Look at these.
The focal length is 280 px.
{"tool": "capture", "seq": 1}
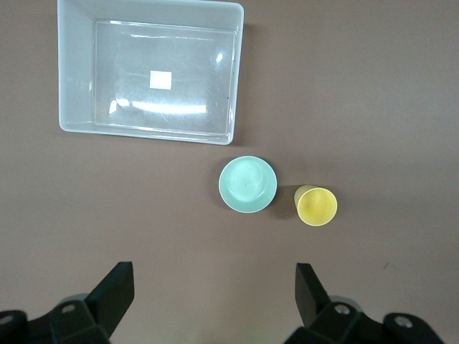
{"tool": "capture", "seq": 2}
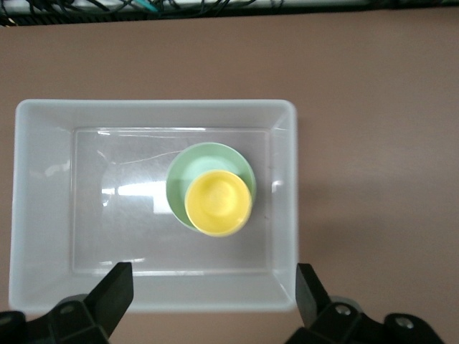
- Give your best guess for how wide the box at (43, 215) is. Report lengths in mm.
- Roughly 320 mm.
